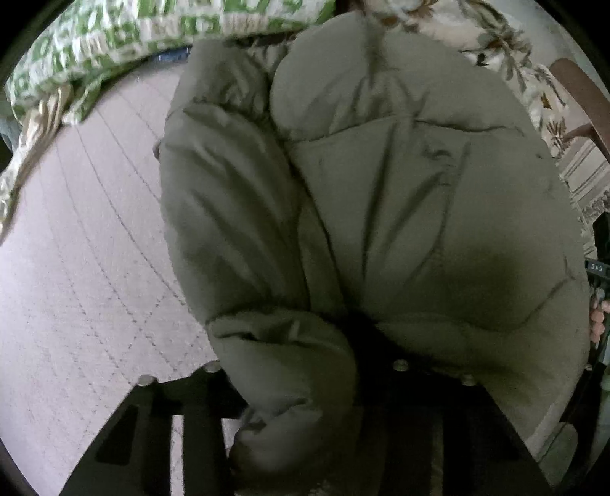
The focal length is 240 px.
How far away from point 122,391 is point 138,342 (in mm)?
37

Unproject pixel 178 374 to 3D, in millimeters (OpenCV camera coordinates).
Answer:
(-74, 67, 112)

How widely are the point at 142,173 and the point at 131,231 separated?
2.03 inches

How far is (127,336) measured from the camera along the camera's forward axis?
11.1 cm

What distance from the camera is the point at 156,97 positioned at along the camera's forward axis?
167 millimetres

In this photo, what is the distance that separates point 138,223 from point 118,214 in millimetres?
23

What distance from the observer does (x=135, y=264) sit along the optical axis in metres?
0.126

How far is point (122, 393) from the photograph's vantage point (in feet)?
0.318

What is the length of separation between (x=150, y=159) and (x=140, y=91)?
128 mm

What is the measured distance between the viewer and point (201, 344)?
12.2cm

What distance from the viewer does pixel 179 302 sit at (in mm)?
127

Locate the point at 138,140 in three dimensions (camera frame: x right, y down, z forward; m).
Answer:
(-0.149, -0.110, 0.152)

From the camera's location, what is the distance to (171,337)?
0.119 meters

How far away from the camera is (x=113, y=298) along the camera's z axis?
0.116m

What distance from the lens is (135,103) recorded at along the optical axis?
160 mm

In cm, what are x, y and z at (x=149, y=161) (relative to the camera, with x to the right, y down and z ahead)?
(-12.7, -8.2, 14.9)
